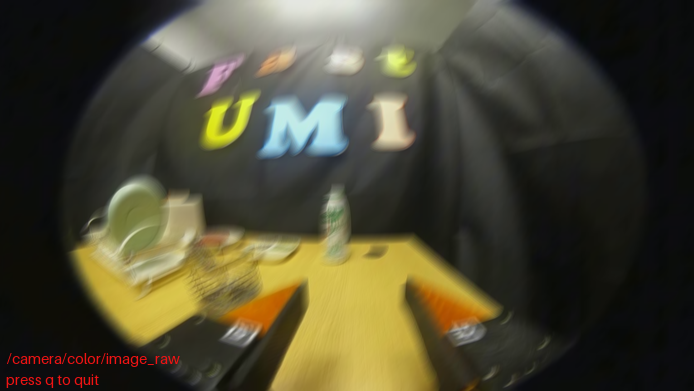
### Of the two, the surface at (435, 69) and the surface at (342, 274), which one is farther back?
the surface at (435, 69)

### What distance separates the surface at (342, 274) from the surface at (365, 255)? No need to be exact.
15 cm

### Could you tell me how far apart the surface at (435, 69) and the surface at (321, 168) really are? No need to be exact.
88 cm

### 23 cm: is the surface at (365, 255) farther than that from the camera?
yes

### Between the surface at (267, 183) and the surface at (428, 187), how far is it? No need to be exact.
66 cm

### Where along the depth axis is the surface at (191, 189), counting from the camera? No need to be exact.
76 cm

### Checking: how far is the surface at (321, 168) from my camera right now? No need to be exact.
78 cm

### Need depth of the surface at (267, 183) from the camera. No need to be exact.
77 cm

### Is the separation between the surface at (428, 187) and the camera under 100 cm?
yes

